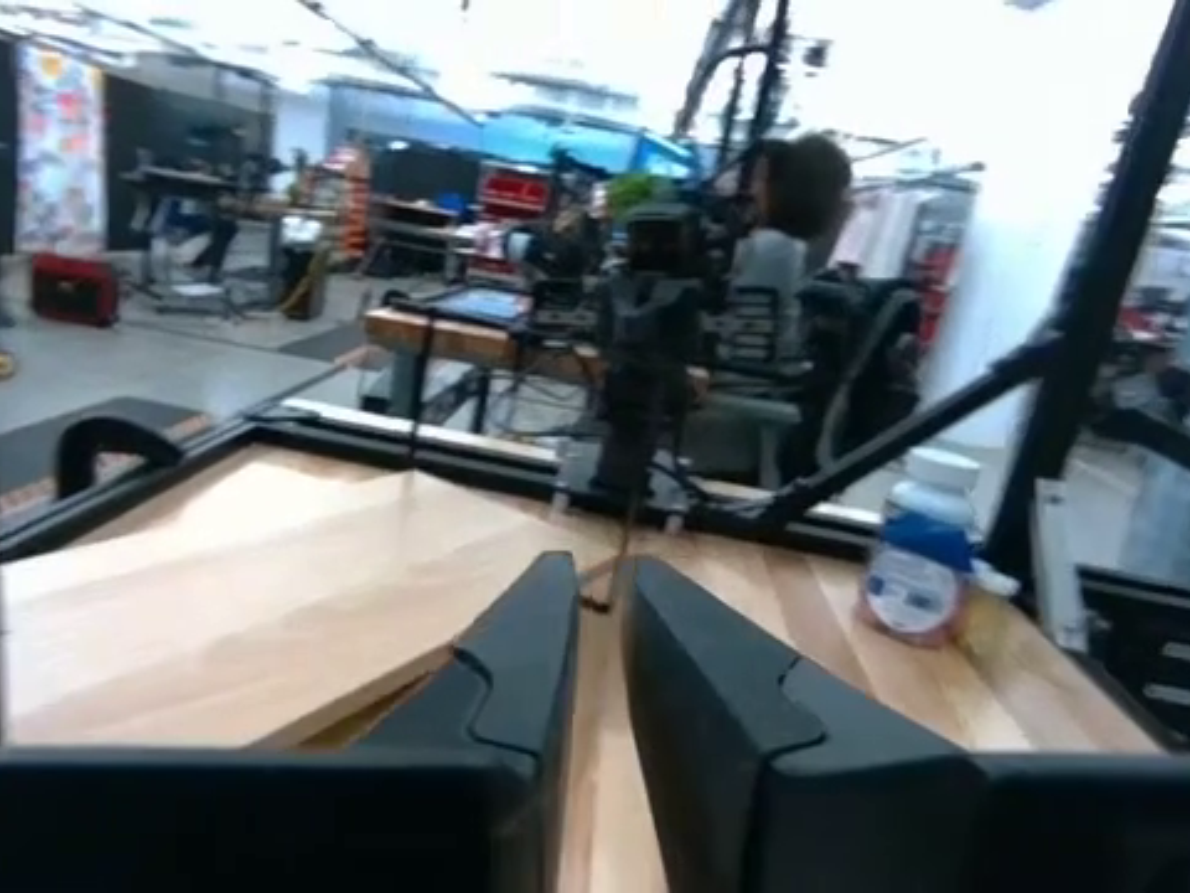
1. Panning which way, left or right, would bring the white bottle seen at column 921, row 561 through the centre of the view before it exits?
right
2. To grab the white bottle seen at column 921, row 561, should the gripper move toward the left or right side of the image?
right
3. Dragging the white cap seen at column 943, row 470 to the right in the image: toward the centre or away from the centre?
away from the centre
